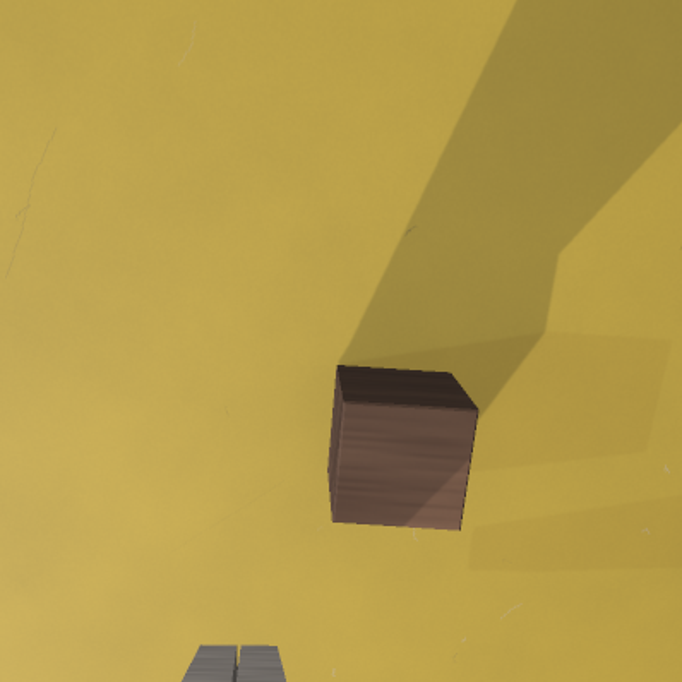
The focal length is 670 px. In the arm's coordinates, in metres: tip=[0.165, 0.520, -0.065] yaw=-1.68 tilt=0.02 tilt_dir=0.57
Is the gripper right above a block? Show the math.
Block: pixel (400, 448)
Spot straight below the gripper: (251, 572)
Offset right in the picture ≈ 0.031 m
Offset up in the picture ≈ 0.046 m
Picture right, in the arm's axes = (cos(yaw), sin(yaw)) = (cos(-1.68), sin(-1.68)) = (-0.109, -0.994)
Picture up, in the arm's axes = (-sin(yaw), cos(yaw)) = (0.994, -0.109)
Move = offset right × picture right + offset up × picture up = 0.031 × (-0.109, -0.994) + 0.046 × (0.994, -0.109) = (0.042, -0.036) m
Target = tip + move = (0.165, 0.520) + (0.042, -0.036) = (0.207, 0.484) m
Length of the move = √(0.042² + (-0.036)²) = 0.055 m
Lined up (within 0.02 m)? 0.055 ≥ 0.02, so no
